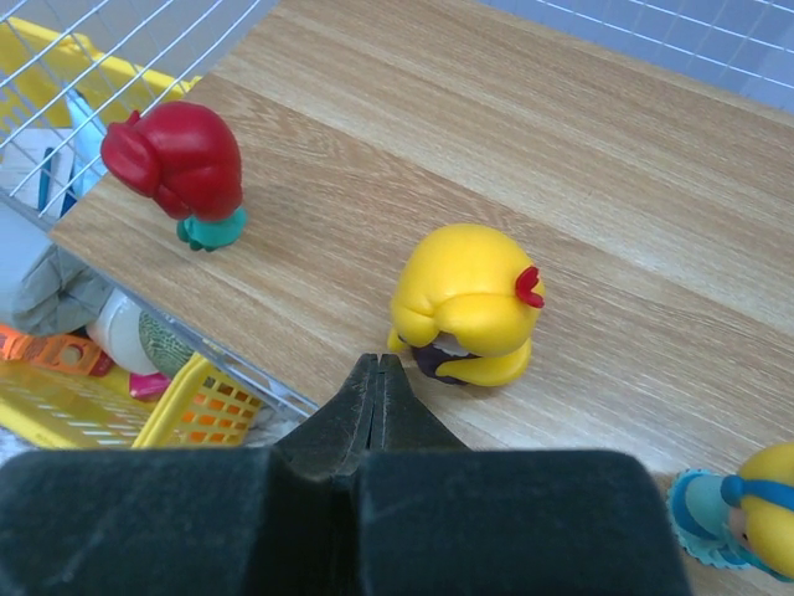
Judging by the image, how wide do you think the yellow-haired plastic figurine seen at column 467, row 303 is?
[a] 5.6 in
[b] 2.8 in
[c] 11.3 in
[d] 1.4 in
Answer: [d] 1.4 in
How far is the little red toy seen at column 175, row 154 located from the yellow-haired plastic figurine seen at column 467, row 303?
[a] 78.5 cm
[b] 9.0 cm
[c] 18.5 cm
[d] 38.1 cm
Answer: [b] 9.0 cm
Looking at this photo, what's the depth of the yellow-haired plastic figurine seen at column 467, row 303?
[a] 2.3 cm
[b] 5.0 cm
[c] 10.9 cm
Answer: [c] 10.9 cm
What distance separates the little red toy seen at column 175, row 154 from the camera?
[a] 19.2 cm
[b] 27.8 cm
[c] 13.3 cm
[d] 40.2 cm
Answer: [c] 13.3 cm
